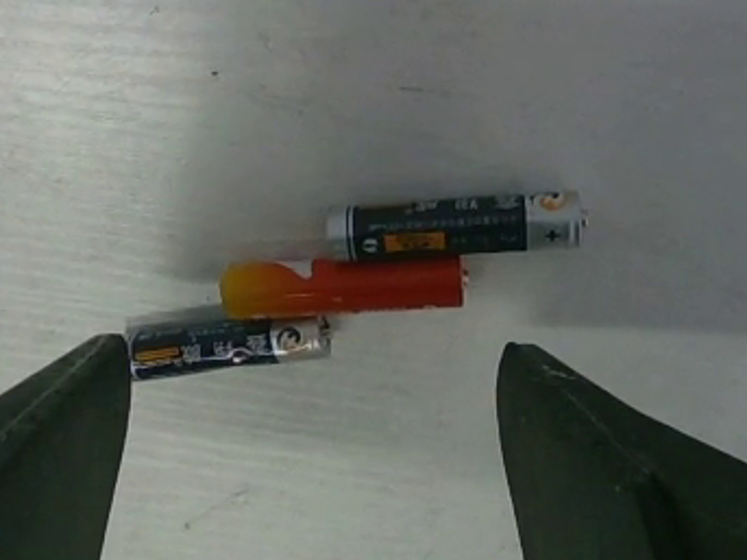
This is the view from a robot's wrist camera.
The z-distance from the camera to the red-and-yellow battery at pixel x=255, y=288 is 15.4 centimetres.
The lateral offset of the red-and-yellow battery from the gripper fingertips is 1.0 centimetres left.
